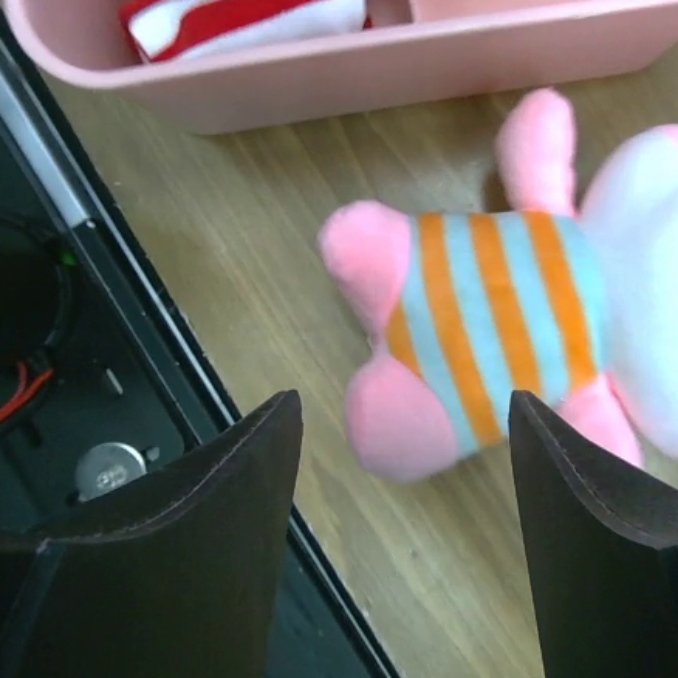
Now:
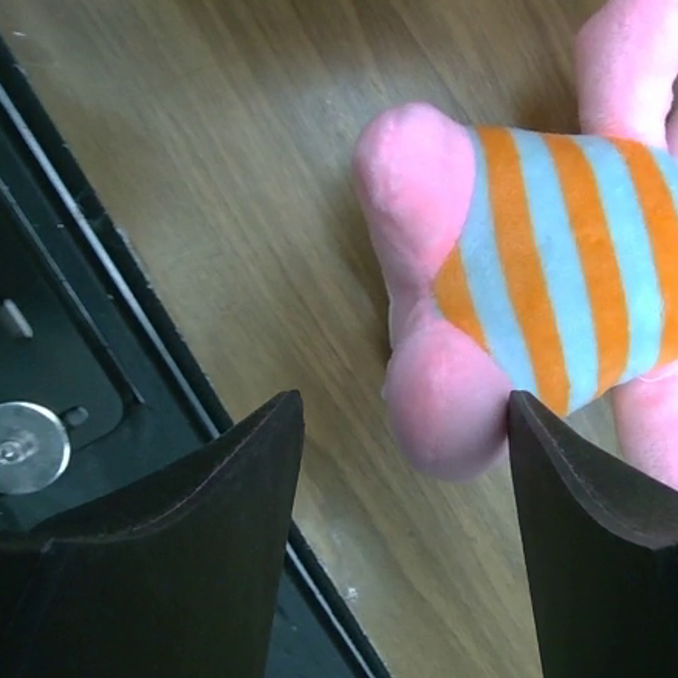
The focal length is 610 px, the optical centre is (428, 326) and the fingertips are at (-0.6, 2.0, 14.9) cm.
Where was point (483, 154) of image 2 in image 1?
[418, 231]
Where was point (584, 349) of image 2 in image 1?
[498, 372]
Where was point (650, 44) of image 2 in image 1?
[542, 140]
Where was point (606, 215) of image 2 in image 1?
[508, 268]
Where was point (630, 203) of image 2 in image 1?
[529, 257]
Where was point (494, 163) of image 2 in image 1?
[425, 237]
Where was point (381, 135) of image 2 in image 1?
[331, 224]
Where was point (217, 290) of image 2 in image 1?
[252, 354]
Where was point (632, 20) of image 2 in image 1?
[524, 126]
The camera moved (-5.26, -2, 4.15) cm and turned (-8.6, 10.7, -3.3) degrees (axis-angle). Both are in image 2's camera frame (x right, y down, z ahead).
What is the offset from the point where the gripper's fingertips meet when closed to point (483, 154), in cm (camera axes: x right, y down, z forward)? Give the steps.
Match in image 1: (418, 231)
Lens distortion: small
Without the rotation = (418, 231) rotated by (8.6, -10.7, 3.3) degrees = (308, 127)
Parallax in x = 308 − 483 = -175 px
Pixels from centre = 308 − 428 = -120 px
Depth = (focal length × move right − pixels from centre × move ahead) / parallax = (610 × (-5.26) − (-120) × 4.15) / (-175) = (-3208.6 − (-498)) / (-175) = -2710.6 / (-175) = 15.5 cm
Right of the camera = (x − centre x) × depth / focal length = (483 − 428) × 15.5 / 610 = 1.4 cm
Down from the camera = (y − centre y) × depth / focal length = (154 − 326) × 15.5 / 610 = -4.4 cm
Offset = (right, down, depth) − fingertips = (1.4, -4.4, 15.5) − (-0.6, 2.0, 14.9) = (2.0, -6.4, 0.6) cm
Between the fingers? no
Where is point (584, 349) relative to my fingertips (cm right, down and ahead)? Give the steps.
Match in image 1: (498, 372)
Lens distortion: small
Without the rotation = (498, 372) rotated by (8.6, -10.7, 3.3) degrees = (383, 281)
Parallax in x = 383 − 584 = -201 px
Pixels from centre = 383 − 428 = -45 px
Depth = (focal length × move right − pixels from centre × move ahead) / parallax = (610 × (-5.26) − (-45) × 4.15) / (-201) = (-3208.6 − (-186.75)) / (-201) = -3021.85 / (-201) = 15.0 cm
Right of the camera = (x − centre x) × depth / focal length = (584 − 428) × 15.0 / 610 = 3.8 cm
Down from the camera = (y − centre y) × depth / focal length = (349 − 326) × 15.0 / 610 = 0.6 cm
Offset = (right, down, depth) − fingertips = (3.8, 0.6, 15.0) − (-0.6, 2.0, 14.9) = (4.4, -1.4, 0.1) cm
Between the fingers? maybe
